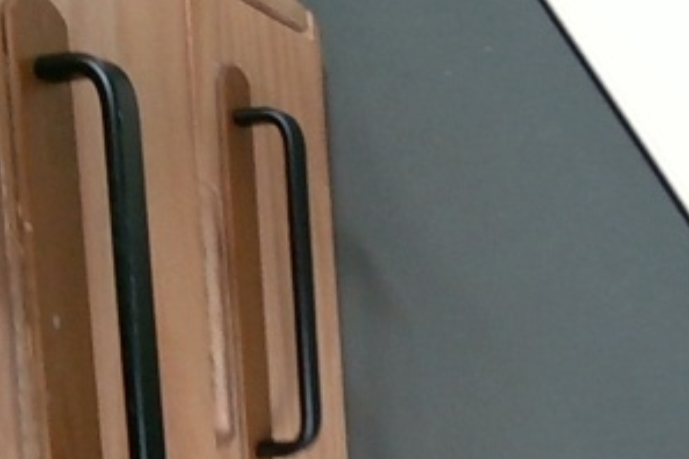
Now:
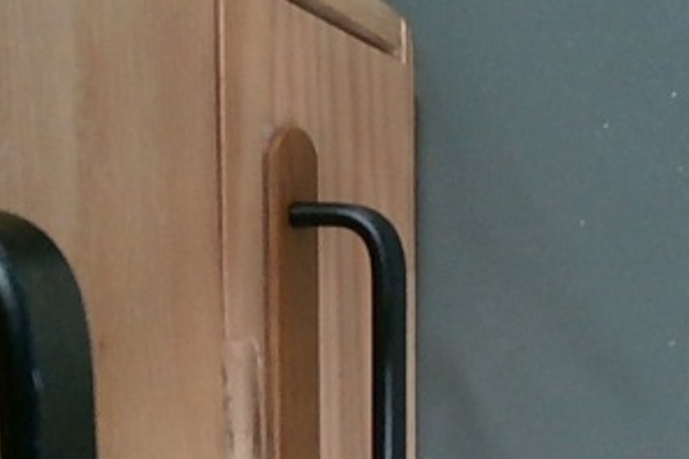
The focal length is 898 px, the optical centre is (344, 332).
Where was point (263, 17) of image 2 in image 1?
[212, 0]
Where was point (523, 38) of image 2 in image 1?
[389, 19]
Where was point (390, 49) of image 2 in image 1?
[300, 29]
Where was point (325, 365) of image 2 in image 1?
[263, 217]
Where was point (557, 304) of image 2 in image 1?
[425, 196]
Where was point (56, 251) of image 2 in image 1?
[125, 77]
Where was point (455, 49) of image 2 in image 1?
[346, 30]
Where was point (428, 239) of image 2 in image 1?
[336, 161]
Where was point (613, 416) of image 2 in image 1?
[467, 268]
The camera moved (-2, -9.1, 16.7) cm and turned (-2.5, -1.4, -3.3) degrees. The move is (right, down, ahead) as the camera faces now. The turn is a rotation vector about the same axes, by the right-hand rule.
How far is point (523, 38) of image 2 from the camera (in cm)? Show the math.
Same point in image 1: (389, 19)
Lens distortion: small
Without the rotation = (389, 19) rotated by (2.5, 1.4, 3.3) degrees = (431, -22)
Disparity in x = 431 − 523 = -92 px
Pixels from centre = 431 − 344 = 87 px
Depth = (focal length × move right − pixels from centre × move ahead) / disparity = (898 × (-2) − 87 × 16.7) / (-92) = (-1796 − 1452.9) / (-92) = -3248.9 / (-92) = 35.3 cm
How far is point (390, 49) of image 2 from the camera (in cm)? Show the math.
Same point in image 1: (300, 29)
Lens distortion: small
Without the rotation = (300, 29) rotated by (2.5, 1.4, 3.3) degrees = (340, -17)
Disparity in y = -17 − 49 = -66 px
Pixels from centre = -17 − 332 = -349 px
Depth = (focal length × move down − pixels from centre × move ahead) / disparity = (898 × (-9.1) − (-349) × 16.7) / (-66) = (-8171.8 − (-5828.3)) / (-66) = -2343.5 / (-66) = 35.5 cm
